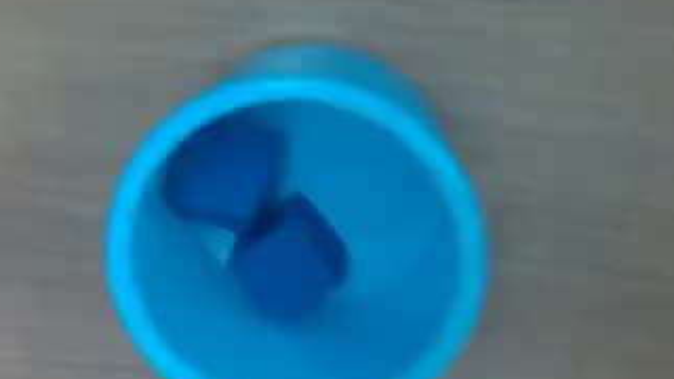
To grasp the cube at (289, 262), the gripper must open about 3.3 cm.
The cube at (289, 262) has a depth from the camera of 38.7 cm.
